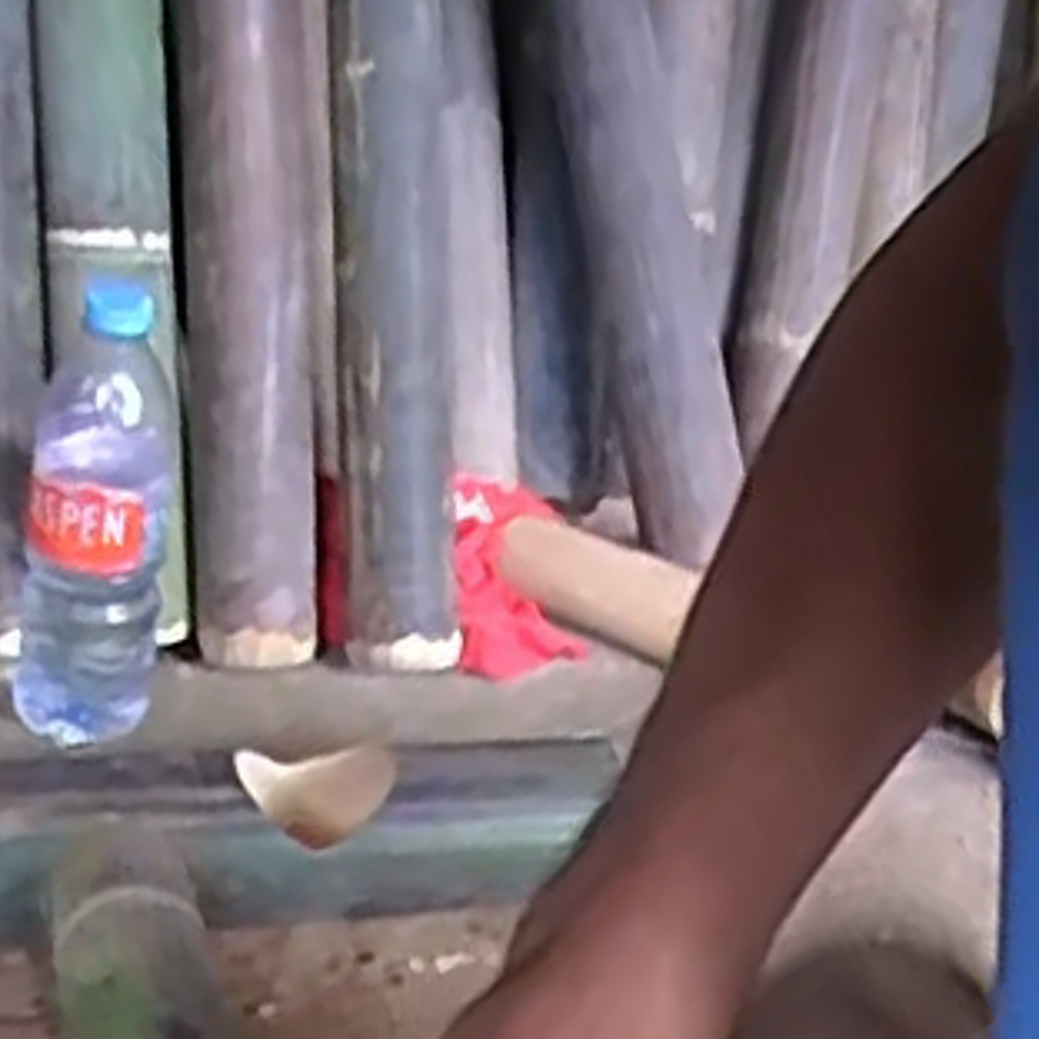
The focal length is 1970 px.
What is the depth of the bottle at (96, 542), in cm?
101.7
